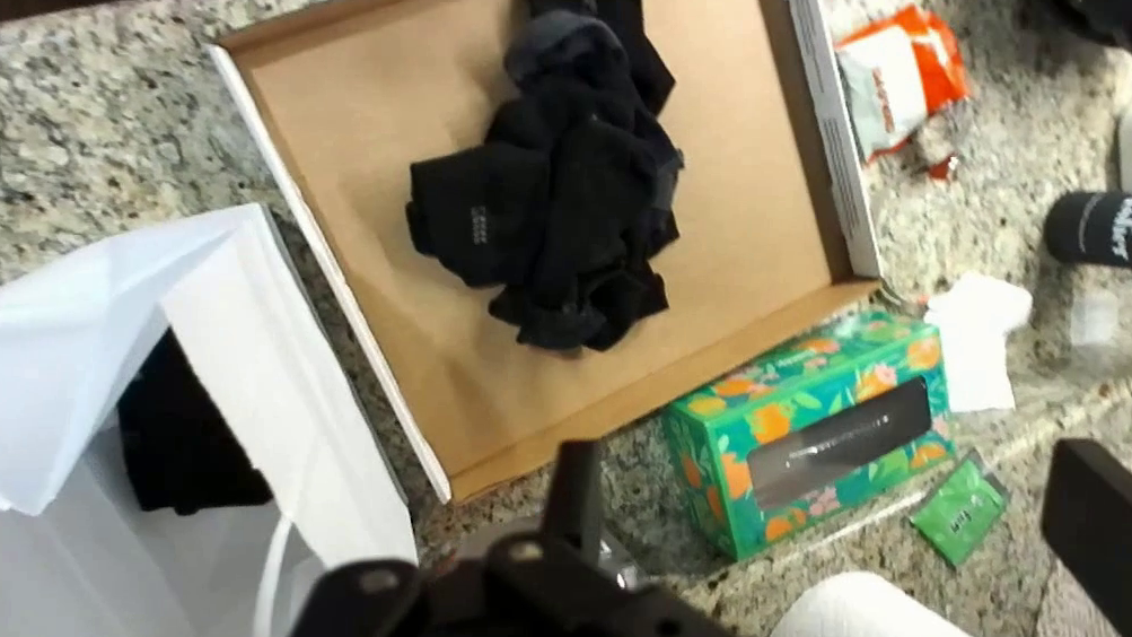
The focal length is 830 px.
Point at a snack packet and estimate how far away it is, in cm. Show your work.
Position in the image: (903, 70)
Edge pixels: (848, 104), (958, 52)
Span in pixels = sqrt((958 - 848)^2 + (104 - 52)^2) = 122 px
True span ≈ 9.4 cm
Depth = focal length * true span / span in pixels = 830 * 9.4 / 122 = 64.0 cm
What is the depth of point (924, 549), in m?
0.69
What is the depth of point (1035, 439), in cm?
72.3
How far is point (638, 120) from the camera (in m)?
0.59
